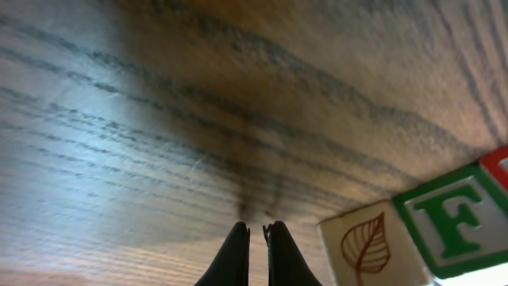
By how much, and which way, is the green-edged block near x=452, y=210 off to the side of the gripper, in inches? right 2.5 in
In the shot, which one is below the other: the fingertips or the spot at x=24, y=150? the fingertips
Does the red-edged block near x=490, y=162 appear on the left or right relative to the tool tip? right
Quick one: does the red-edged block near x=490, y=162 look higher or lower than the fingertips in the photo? higher
